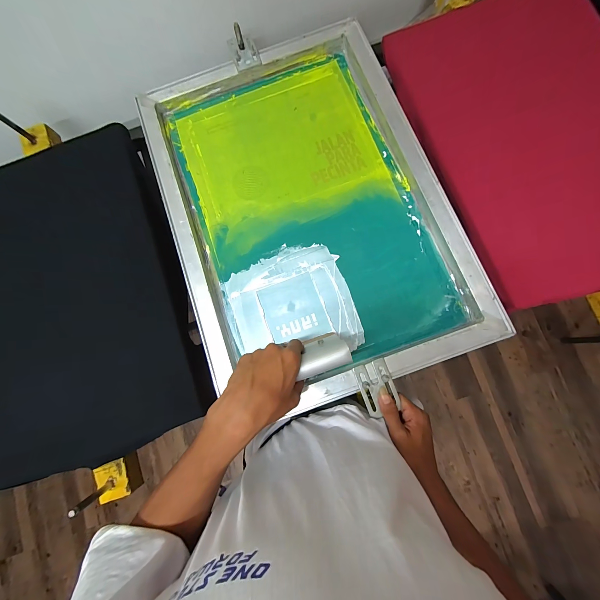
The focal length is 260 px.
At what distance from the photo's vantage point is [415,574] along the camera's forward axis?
0.17 meters

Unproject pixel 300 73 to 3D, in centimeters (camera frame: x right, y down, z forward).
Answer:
(0.1, -46.5, 53.8)

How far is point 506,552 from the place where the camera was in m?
1.17

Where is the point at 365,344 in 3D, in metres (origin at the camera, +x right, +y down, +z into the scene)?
(0.109, 0.075, 0.437)

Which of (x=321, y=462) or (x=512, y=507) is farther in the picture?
(x=512, y=507)

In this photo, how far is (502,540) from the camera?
1172 millimetres

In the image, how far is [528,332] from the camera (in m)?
1.27

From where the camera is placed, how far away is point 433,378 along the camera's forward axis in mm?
1260

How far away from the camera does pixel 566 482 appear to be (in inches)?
47.11

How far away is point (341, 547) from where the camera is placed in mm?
187

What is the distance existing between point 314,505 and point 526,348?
4.931 feet

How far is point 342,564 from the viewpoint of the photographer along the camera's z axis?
17.4cm

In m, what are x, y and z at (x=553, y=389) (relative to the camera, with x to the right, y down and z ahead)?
(1.193, 0.422, 1.228)

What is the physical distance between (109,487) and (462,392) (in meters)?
1.36

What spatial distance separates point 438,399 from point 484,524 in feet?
1.82

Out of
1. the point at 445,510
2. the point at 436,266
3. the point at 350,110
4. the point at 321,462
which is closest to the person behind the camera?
the point at 321,462

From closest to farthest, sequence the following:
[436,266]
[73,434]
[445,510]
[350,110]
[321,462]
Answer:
[321,462] → [445,510] → [436,266] → [350,110] → [73,434]

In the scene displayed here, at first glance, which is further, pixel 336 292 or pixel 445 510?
pixel 336 292

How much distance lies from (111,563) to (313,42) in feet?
2.66

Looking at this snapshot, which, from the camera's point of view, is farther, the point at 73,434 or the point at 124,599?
the point at 73,434

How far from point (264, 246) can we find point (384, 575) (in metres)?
0.43

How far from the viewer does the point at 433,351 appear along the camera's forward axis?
400mm

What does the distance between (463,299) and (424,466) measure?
26.1cm
